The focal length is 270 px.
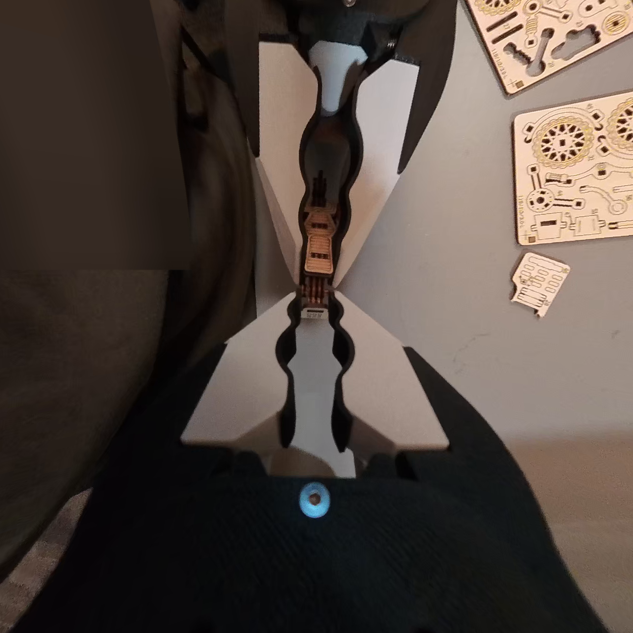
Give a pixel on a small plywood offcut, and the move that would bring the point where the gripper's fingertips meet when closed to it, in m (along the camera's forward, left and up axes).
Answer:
(539, 282), offset (0.030, -0.154, 0.009)

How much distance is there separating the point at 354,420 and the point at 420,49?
147mm

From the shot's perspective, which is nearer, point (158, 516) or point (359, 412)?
point (158, 516)

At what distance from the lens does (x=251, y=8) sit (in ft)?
0.334

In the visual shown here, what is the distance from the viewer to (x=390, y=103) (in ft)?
0.379

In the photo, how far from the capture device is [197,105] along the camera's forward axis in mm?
225

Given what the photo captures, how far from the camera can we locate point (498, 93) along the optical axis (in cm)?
18.9

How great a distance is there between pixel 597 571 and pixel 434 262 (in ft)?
0.774

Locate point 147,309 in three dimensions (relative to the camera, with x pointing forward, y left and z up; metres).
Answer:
(0.151, 0.096, 0.004)

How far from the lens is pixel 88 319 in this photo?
128 mm

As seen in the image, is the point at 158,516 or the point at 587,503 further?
the point at 587,503

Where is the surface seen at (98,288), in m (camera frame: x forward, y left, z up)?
(0.131, 0.108, 0.014)

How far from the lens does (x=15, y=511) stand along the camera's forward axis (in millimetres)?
117

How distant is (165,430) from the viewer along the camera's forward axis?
0.066m

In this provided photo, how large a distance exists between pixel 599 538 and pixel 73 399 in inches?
12.97

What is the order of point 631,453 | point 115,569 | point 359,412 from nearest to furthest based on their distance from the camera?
point 115,569
point 359,412
point 631,453

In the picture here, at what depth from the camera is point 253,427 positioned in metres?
0.067

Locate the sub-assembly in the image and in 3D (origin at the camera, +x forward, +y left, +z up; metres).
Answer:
[318,253], at (0.142, -0.001, 0.034)

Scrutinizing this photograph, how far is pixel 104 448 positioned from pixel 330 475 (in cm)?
16.6
